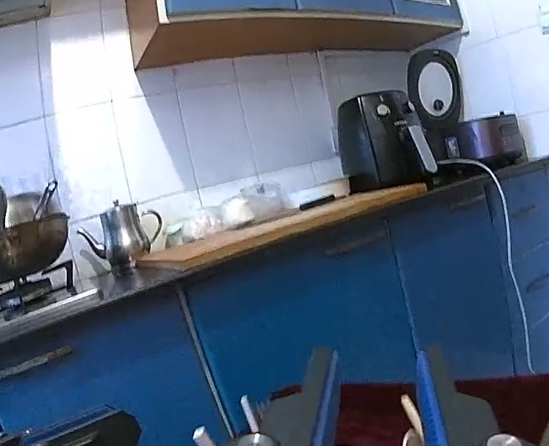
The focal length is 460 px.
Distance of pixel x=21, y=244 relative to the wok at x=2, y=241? 41mm.
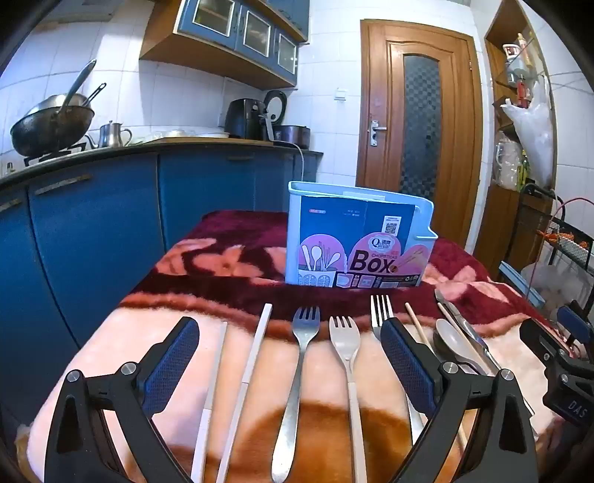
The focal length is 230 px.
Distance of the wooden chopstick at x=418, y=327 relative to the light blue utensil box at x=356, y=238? 112mm.
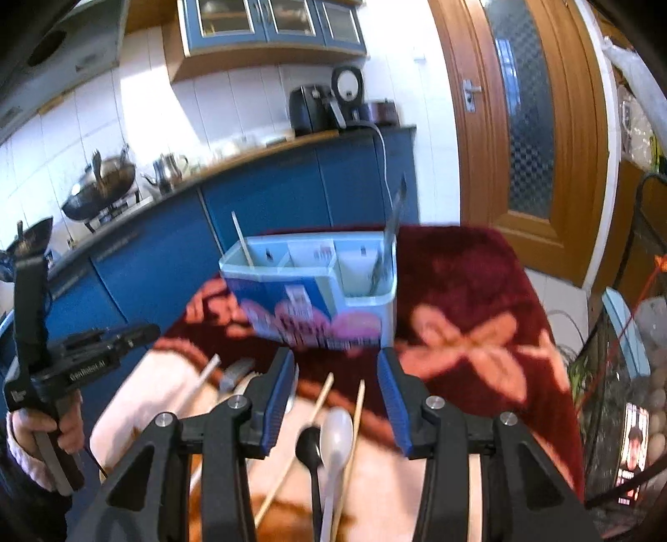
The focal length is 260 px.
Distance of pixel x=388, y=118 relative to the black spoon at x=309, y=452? 1494mm.
